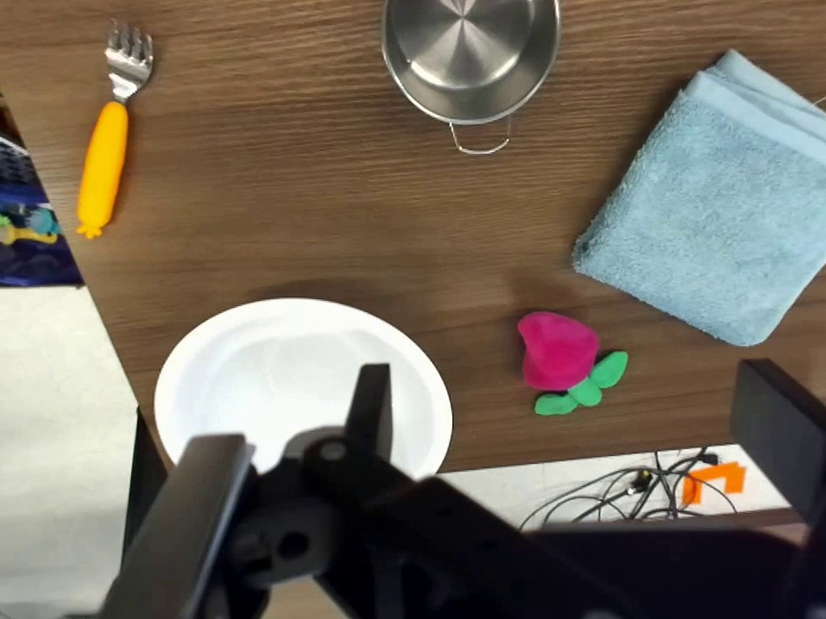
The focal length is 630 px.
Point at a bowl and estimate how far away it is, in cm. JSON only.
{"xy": [274, 371], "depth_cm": 49.5}
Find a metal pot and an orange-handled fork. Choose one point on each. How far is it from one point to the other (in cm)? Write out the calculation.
Metal pot: at (471, 57), depth ≈ 38.6 cm
Orange-handled fork: at (103, 164), depth ≈ 41.2 cm
Difference across the image ≈ 24.6 cm
Depth difference = 41.2 - 38.6 = 2.6 cm
Straight-line distance = √(difference across the image² + depth difference²) = √(24.6² + 2.6²) = 24.7 cm
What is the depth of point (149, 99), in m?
0.406
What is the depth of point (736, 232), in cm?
42.5
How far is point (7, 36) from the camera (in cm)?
38.6
